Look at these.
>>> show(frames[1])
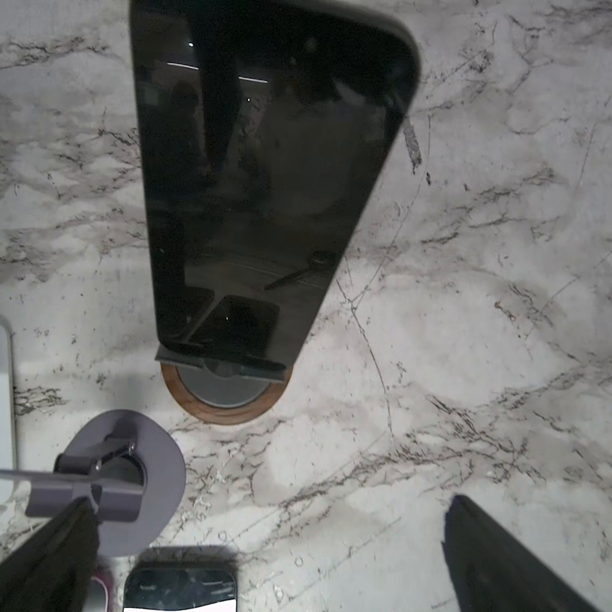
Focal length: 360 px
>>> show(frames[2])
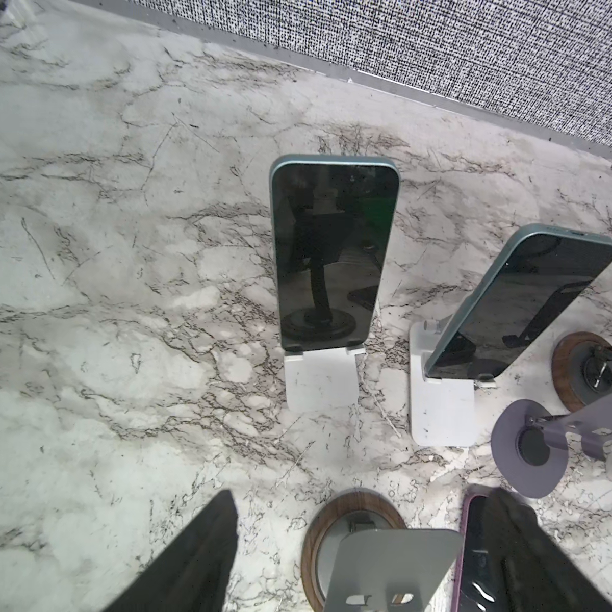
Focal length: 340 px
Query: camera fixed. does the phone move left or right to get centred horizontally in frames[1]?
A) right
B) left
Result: A) right
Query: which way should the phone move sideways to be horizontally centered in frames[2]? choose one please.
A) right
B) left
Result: B) left
